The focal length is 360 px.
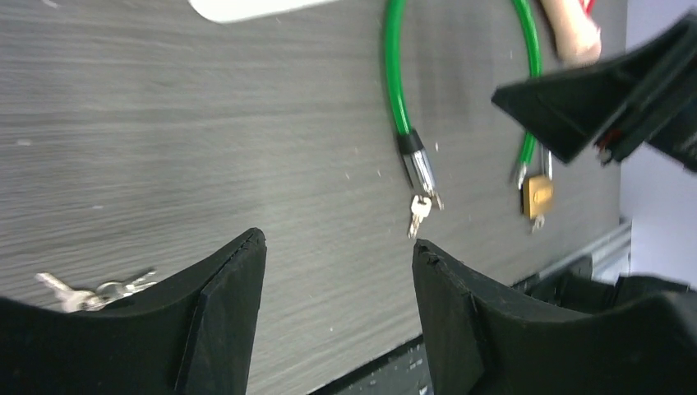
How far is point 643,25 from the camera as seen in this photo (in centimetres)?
64.2

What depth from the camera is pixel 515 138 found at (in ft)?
1.462

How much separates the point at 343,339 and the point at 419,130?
0.206 m

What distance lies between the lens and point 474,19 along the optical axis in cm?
38.0

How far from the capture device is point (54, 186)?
189mm

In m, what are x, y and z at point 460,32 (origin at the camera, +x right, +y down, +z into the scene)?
(0.117, -0.173, 0.368)

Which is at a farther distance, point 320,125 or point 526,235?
point 526,235

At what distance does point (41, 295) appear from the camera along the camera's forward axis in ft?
0.621

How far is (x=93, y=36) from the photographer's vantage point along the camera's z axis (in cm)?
19.3

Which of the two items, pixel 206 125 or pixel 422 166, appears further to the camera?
pixel 422 166

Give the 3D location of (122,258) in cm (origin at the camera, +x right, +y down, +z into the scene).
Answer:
(-13.5, 3.6, 21.0)

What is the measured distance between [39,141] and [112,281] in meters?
0.085

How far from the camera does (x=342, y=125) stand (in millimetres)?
293

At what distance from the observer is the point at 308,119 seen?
275 millimetres

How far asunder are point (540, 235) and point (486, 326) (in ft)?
1.637

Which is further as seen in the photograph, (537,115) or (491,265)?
(491,265)

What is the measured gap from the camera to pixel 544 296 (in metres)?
0.508

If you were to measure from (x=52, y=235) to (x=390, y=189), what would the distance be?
24.5 centimetres

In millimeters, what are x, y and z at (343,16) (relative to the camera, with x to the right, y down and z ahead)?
(-4, -146, 284)

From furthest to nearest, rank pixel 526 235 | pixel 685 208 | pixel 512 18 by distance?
pixel 685 208, pixel 526 235, pixel 512 18

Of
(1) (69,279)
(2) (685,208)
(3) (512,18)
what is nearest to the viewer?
(1) (69,279)

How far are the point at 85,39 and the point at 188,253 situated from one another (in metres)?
0.134

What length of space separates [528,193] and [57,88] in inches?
18.55
